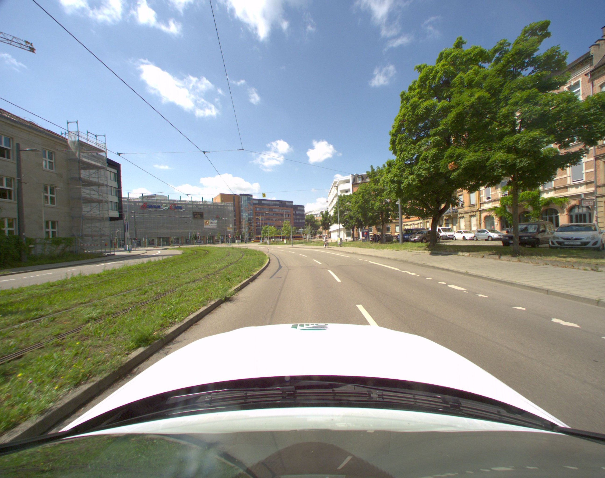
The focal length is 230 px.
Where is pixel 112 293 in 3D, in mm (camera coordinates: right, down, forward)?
(-5468, 1545, 6377)

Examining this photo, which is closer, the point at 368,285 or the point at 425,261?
the point at 368,285

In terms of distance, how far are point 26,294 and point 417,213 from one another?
69.0 ft

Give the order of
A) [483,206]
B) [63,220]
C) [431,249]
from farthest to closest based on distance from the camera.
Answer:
[483,206]
[63,220]
[431,249]

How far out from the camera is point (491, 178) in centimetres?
1170

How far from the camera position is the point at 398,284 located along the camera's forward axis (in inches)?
293

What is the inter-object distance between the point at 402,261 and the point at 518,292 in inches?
309

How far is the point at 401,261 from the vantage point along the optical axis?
14286 mm

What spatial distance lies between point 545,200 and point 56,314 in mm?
36604

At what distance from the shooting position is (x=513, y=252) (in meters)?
11.0

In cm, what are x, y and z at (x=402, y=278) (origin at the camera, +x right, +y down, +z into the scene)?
(357, 151, 846)

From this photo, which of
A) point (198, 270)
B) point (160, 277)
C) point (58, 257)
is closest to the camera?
point (160, 277)

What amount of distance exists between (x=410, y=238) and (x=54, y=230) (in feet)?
133

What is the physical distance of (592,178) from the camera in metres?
20.4

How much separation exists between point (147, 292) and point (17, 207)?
2560cm

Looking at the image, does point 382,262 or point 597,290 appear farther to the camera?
point 382,262

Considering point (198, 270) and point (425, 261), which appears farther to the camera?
point (425, 261)

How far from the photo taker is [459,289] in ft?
21.7

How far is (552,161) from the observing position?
32.7 ft

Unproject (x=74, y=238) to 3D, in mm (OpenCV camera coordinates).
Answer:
(-25039, 135, 24422)

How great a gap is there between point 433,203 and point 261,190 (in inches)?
574

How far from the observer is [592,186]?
2045 cm

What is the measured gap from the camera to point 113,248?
28.1 m
